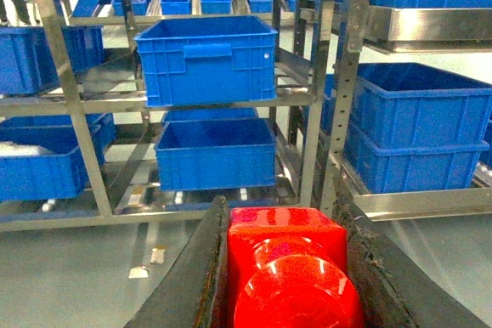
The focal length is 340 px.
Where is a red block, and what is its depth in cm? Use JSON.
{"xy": [285, 274], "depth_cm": 6.8}
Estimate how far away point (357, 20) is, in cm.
89.0
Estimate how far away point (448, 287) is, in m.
1.183
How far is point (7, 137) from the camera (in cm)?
135.2
